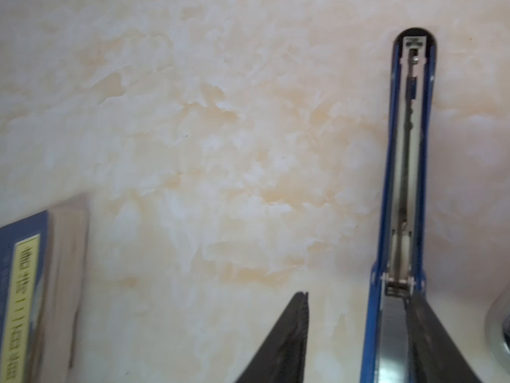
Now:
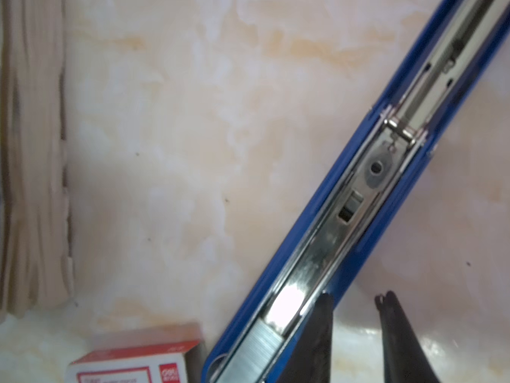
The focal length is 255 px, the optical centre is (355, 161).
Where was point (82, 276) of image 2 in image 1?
out of view
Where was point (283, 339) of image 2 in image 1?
out of view
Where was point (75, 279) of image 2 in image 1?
out of view
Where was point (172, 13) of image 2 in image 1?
[159, 257]
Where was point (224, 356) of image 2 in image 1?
out of view
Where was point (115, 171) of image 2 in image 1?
out of view
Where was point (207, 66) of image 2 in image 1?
[181, 294]
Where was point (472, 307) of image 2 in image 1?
out of view
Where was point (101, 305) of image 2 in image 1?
out of view
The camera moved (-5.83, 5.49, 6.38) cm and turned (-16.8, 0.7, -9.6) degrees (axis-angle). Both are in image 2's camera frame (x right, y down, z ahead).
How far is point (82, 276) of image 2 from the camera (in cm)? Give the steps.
In image 1: out of view, so can't triangulate
Depth by eye ≈ 13.6 cm
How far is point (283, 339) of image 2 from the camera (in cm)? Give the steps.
In image 1: out of view, so can't triangulate
Depth by eye ≈ 9.7 cm
